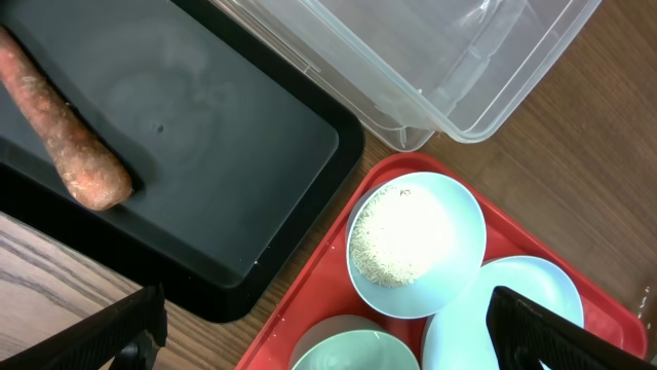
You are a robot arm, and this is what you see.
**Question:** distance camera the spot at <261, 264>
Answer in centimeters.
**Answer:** approx. 28.0 centimeters

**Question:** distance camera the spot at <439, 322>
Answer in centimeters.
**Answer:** approx. 32.9 centimeters

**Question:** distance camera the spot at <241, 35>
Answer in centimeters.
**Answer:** approx. 23.0 centimeters

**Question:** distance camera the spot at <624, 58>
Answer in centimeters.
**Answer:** approx. 33.4 centimeters

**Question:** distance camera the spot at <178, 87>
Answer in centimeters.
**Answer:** approx. 25.1 centimeters

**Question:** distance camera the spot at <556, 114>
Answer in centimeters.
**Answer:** approx. 32.8 centimeters

